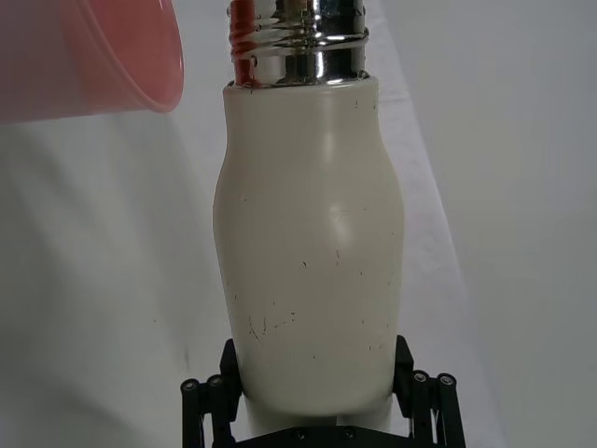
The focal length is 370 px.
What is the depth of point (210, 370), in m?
0.338
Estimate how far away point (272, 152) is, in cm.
10.0
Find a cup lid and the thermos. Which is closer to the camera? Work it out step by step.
Cup lid: pixel (93, 56), depth ≈ 8.8 cm
Thermos: pixel (313, 270), depth ≈ 11.0 cm
Comparison: 8.8 < 11.0
Closer to the camera: cup lid
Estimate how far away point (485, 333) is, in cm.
51.4
